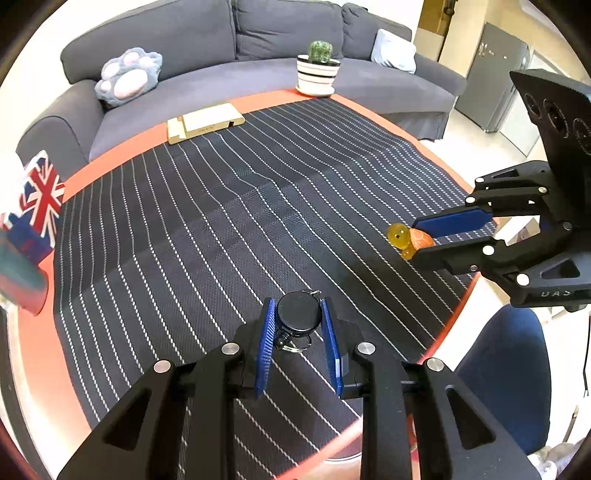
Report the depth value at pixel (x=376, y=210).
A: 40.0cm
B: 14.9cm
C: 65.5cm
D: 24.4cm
D
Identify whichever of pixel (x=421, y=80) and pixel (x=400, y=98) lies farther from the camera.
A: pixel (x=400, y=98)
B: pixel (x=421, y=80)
B
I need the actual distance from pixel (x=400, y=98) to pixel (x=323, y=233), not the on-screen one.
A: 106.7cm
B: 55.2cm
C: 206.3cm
A
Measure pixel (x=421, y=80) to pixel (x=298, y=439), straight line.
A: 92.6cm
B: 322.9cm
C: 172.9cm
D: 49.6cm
C
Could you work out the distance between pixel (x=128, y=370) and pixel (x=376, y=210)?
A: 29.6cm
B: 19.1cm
A
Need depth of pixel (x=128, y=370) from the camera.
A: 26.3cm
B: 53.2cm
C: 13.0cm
C
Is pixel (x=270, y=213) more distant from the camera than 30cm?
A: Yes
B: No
B
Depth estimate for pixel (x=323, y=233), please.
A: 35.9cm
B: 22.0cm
B
